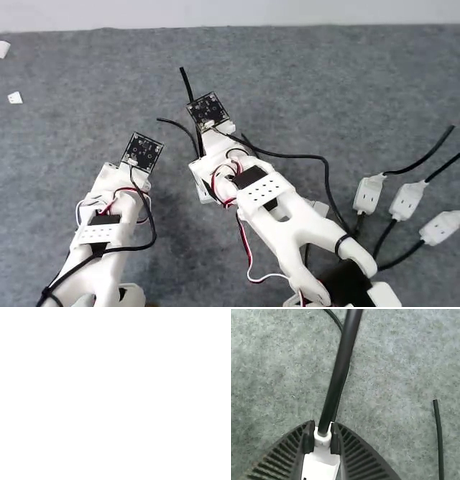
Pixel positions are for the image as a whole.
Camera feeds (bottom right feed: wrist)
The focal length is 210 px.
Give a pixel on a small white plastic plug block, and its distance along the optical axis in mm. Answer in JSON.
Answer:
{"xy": [319, 470], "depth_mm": 161}

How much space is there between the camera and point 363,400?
19.7 centimetres

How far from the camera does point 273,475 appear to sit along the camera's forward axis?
83mm

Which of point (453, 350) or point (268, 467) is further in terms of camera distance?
point (453, 350)

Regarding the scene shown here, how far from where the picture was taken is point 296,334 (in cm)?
21.9

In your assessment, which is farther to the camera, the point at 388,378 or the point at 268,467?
the point at 388,378

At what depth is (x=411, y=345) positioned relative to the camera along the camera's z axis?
0.215 meters

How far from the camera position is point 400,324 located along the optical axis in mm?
225

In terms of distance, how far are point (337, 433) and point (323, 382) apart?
93mm

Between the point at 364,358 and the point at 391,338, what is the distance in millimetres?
36

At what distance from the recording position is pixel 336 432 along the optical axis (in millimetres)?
116

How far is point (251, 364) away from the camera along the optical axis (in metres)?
0.205

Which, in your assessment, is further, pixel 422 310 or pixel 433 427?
pixel 422 310

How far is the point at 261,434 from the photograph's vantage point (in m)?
0.183

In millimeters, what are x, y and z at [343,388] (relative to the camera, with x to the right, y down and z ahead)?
(-2, -6, 201)

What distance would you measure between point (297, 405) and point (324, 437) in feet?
0.263

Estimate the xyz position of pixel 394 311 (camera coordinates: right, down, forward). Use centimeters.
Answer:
(5.3, -9.0, 23.1)

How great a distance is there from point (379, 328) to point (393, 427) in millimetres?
104
